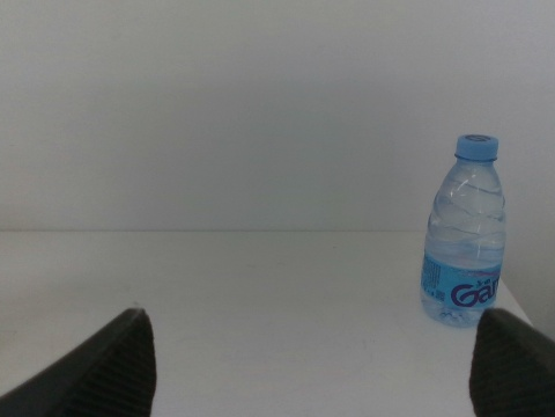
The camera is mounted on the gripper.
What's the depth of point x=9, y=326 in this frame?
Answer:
466 mm.
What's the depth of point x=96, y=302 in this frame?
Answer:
499 mm.
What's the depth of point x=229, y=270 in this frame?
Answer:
563 mm.
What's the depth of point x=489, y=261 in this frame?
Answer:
441 mm.
